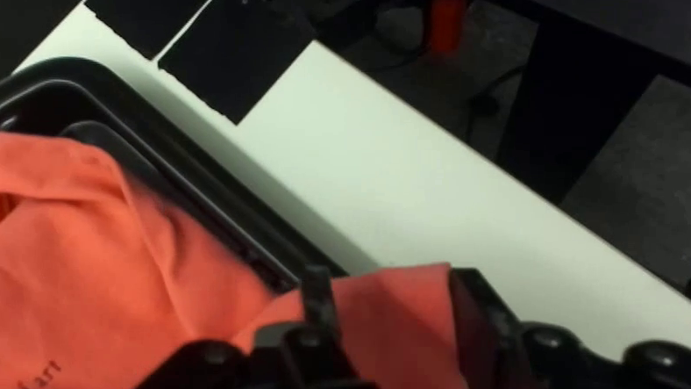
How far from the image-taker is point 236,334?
0.20 meters

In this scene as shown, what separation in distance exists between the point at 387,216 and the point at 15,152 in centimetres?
14.0

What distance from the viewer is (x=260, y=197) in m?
0.25

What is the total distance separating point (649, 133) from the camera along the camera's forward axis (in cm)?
94.7

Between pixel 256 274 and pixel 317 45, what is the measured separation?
10.2cm

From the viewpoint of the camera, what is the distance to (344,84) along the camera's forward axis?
0.26 metres

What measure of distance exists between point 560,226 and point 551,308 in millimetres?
29

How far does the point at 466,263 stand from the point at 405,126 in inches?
2.27

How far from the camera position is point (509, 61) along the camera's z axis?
1044 millimetres

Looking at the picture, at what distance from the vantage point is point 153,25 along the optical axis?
28.2 cm

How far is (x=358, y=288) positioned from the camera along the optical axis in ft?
0.56

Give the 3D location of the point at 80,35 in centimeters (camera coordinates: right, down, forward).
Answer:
(-12.1, -7.3, 28.5)

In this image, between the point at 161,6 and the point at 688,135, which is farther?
the point at 688,135

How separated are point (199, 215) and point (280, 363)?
0.12m

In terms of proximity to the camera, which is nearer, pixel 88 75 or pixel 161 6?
pixel 88 75

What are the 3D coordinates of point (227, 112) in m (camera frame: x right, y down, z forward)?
(-0.049, -0.034, 0.265)

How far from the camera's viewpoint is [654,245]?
35.71 inches

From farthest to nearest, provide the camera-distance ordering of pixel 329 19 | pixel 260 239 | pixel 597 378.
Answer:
pixel 329 19
pixel 260 239
pixel 597 378

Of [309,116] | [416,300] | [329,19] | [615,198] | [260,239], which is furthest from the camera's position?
[615,198]

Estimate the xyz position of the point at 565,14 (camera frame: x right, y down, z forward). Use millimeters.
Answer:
(86, -72, 275)

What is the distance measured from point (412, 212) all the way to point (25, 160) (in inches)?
5.69

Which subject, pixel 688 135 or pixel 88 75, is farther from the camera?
pixel 688 135

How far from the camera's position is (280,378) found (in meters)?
0.12
